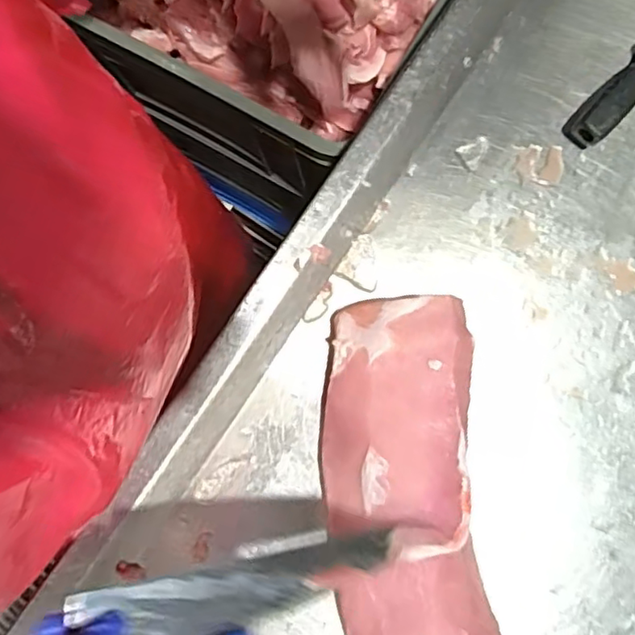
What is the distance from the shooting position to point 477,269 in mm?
542

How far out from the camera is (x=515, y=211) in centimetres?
54.5

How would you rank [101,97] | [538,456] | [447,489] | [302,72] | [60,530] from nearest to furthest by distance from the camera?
[101,97] < [60,530] < [447,489] < [538,456] < [302,72]

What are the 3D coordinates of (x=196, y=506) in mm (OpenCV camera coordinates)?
(-100, 152, 533)

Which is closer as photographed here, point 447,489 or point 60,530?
point 60,530

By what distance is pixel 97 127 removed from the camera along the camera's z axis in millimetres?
284

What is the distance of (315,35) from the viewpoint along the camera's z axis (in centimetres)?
63.1

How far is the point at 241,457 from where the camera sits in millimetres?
533

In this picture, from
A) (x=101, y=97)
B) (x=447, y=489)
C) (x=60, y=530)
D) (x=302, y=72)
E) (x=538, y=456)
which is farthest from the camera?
(x=302, y=72)

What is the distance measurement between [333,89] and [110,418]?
44.7cm

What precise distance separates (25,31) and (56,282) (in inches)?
4.64

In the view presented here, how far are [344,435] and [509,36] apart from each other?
15.86 inches

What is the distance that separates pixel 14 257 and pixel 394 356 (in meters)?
0.297

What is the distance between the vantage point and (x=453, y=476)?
479 mm

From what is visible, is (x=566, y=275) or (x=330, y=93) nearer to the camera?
(x=566, y=275)

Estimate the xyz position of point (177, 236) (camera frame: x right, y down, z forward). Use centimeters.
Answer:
(-9.0, -5.3, 38.6)

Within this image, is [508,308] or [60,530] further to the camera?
[508,308]

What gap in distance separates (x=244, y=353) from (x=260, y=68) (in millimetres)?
387

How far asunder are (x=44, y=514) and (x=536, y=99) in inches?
20.43

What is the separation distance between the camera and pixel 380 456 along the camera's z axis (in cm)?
47.6

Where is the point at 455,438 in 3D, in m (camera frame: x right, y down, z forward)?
(0.106, 0.089, 0.481)

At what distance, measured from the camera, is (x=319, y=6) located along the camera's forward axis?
629 mm

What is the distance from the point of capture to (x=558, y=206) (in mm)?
543
